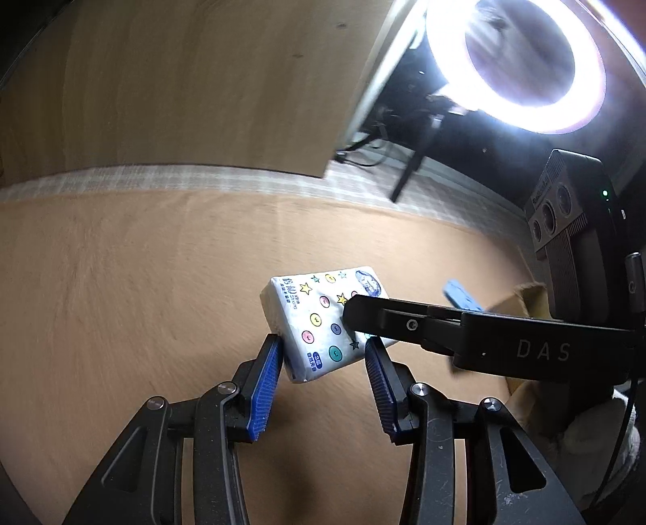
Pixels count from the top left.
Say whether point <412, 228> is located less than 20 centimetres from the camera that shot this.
no
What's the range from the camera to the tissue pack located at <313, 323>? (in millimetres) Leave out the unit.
110
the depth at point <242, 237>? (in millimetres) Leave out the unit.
214
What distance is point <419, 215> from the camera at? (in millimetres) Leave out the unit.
360
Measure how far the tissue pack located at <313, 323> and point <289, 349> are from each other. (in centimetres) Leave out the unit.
1.6
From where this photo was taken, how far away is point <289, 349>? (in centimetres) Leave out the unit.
10.1
